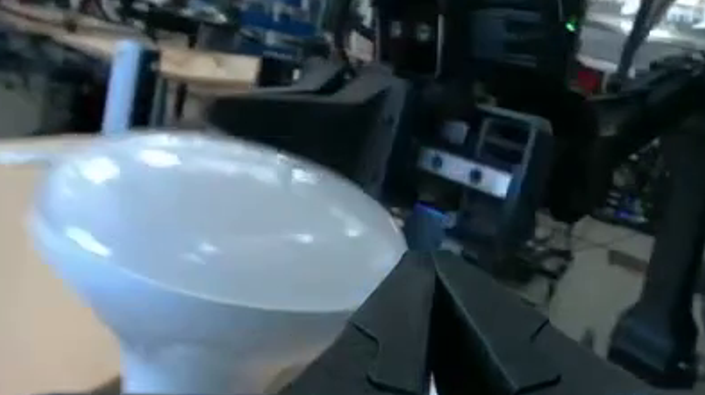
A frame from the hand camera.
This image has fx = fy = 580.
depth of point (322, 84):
24.8 cm.
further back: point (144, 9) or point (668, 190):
Point (144, 9).
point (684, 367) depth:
59.2 cm.
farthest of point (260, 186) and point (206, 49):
Point (206, 49).
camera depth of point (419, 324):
7.4 cm.
